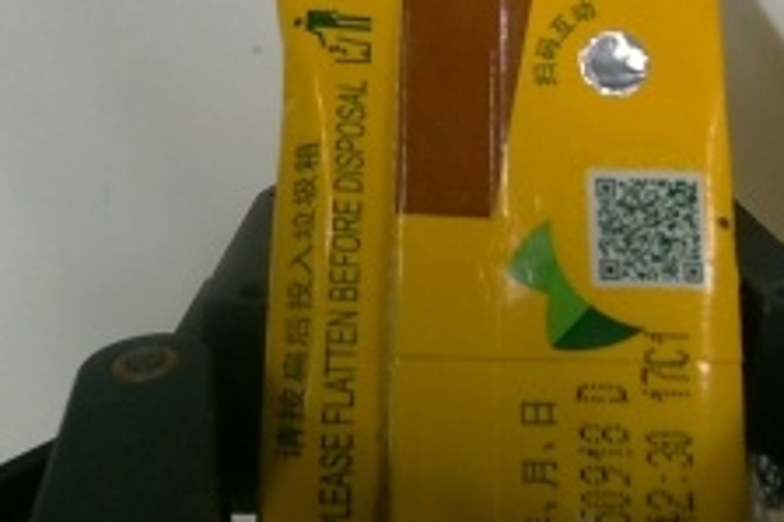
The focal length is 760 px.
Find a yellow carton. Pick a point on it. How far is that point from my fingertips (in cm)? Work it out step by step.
Where the fingertips would meet: at (503, 254), depth ≈ 11.2 cm
Yellow carton: at (565, 383), depth ≈ 7.0 cm
Ahead = object depth − fingertip depth = 7.0 − 11.2 = -4.2 cm
Right of the fingertips ≈ 0.2 cm
Down from the fingertips ≈ 1.0 cm
Straight-line distance = √(ahead² + right² + down²) = √((-4.2)² + 0.2² + 1.0²) = 4.3 cm
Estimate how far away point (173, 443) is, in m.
0.061
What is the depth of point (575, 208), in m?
0.073
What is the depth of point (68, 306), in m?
0.174
